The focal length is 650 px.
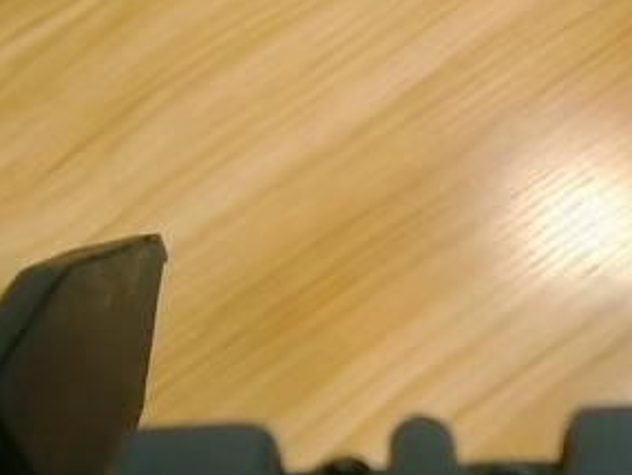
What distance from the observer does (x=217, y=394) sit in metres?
0.247

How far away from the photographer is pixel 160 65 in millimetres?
258

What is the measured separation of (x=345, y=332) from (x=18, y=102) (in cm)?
14.5

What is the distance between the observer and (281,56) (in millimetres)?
258

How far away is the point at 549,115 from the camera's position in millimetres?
255

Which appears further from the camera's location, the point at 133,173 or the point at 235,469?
the point at 133,173

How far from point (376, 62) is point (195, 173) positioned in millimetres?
81

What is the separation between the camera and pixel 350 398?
0.806 ft

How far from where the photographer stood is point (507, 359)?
246 millimetres

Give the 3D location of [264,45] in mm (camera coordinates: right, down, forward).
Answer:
(-19, -72, 258)

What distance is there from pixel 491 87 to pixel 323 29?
6.9cm

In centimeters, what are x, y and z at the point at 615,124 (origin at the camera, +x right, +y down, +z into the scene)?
(12.0, -4.6, 25.4)

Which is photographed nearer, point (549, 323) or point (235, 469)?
point (235, 469)

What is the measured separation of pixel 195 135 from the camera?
25.5 centimetres

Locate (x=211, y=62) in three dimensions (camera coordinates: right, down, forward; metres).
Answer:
(-0.038, -0.065, 0.258)

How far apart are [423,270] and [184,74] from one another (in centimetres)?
11.6

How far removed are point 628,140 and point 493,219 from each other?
0.065m

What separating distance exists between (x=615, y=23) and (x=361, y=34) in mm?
103

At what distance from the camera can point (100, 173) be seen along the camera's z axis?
25.4 cm

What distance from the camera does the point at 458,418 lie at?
244 millimetres
